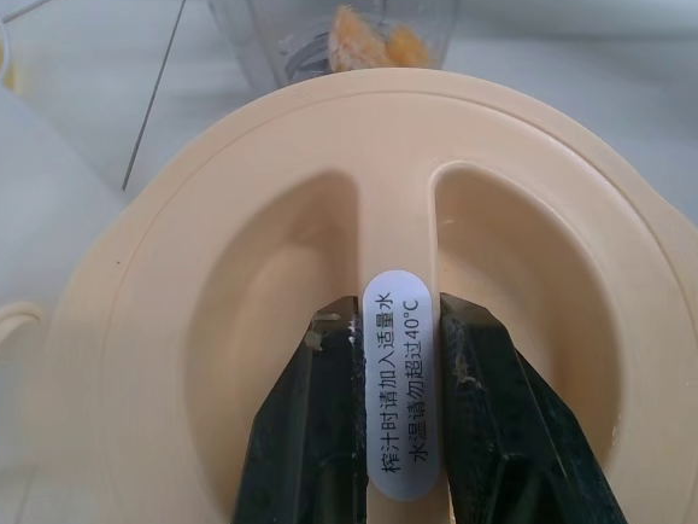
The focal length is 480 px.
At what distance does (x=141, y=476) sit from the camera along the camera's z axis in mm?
88

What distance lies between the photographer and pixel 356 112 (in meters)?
0.113

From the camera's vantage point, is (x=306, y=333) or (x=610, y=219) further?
(x=610, y=219)

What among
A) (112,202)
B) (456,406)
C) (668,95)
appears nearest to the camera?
(456,406)

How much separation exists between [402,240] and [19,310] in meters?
0.131

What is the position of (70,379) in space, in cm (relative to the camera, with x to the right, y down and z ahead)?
(-5.6, 2.4, 9.5)

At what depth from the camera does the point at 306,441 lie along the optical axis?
0.062m

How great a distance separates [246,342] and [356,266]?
34 mm

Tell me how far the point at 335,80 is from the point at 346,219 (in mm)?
35

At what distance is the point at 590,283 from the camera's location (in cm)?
10.0

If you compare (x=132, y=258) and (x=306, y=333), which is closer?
(x=306, y=333)

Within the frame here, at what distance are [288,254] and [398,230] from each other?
32mm

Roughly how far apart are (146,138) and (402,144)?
9.07 inches

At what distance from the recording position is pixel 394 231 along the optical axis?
0.322ft

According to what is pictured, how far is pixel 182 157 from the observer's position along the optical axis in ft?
0.368

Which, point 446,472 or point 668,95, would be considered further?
point 668,95

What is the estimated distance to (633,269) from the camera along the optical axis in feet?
0.325

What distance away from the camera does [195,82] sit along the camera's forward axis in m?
0.308

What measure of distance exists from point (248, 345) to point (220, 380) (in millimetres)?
12

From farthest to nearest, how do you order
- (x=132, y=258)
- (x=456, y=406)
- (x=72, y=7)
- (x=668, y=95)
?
(x=72, y=7) > (x=668, y=95) > (x=132, y=258) > (x=456, y=406)

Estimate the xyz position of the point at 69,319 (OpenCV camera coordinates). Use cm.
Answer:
(-5.8, 1.2, 9.9)

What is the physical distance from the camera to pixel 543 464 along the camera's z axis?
5.8 cm

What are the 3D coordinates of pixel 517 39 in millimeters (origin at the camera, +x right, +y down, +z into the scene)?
(105, -139, 300)
